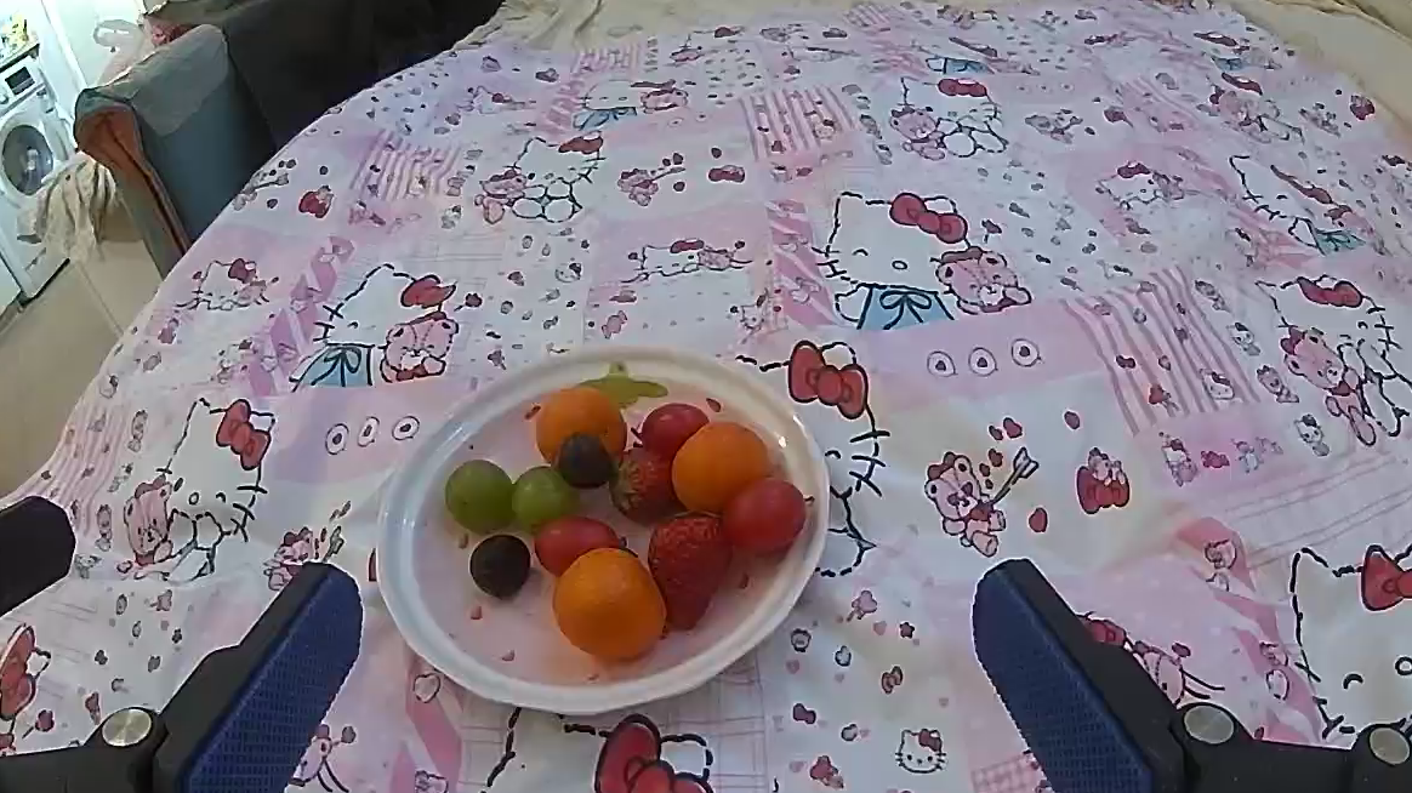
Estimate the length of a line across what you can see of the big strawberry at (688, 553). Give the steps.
Physical size: about 3.9 cm
Edge pixels: (676, 517), (706, 607)
Size in pixels = sqrt((706 - 676)^2 + (607 - 517)^2) = 95 px
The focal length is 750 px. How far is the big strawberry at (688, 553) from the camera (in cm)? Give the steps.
Depth = focal length * physical size / size in pixels = 750 * 3.9 / 95 = 30.8 cm
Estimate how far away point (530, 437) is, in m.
0.374
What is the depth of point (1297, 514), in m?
0.229
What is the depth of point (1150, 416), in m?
0.291
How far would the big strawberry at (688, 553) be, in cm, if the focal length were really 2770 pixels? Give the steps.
Depth = focal length * physical size / size in pixels = 2770 * 3.9 / 95 = 113.7 cm
